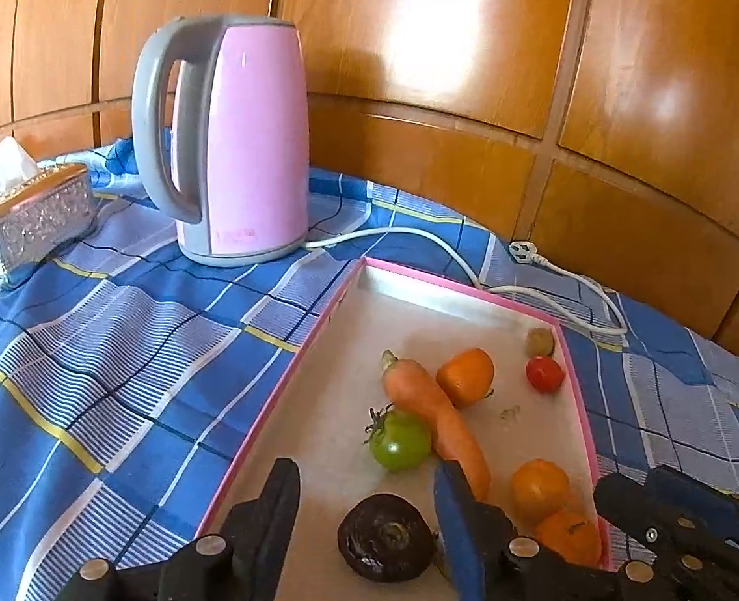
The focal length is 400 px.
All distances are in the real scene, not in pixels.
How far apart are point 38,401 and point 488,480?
29.2 centimetres

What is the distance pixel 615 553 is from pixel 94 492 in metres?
0.300

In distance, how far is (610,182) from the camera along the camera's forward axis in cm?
44.1

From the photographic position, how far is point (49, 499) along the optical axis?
0.141m

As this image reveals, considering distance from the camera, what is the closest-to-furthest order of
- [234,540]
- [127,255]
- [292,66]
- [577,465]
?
[234,540]
[577,465]
[292,66]
[127,255]

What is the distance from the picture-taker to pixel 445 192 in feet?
1.695

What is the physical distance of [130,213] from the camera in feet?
1.536

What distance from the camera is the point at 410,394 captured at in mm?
226

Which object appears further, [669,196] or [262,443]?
[669,196]

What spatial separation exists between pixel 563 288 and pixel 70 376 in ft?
1.611

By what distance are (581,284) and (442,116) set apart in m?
0.274

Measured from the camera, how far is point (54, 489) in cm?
14.6

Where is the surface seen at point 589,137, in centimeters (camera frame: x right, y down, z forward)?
(27.5, -21.7, 42.3)

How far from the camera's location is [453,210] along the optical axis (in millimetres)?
521

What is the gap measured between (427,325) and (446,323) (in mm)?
19

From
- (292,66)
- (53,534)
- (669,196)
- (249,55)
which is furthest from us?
(669,196)

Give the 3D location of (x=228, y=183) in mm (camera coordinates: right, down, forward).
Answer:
(-123, -107, 330)

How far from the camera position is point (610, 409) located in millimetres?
288

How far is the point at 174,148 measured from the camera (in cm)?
31.5

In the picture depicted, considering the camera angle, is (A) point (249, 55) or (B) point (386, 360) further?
(A) point (249, 55)

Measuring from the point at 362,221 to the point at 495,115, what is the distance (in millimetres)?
222

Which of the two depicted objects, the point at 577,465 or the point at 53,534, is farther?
the point at 577,465

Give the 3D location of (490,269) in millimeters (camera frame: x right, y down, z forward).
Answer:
(139, -38, 448)
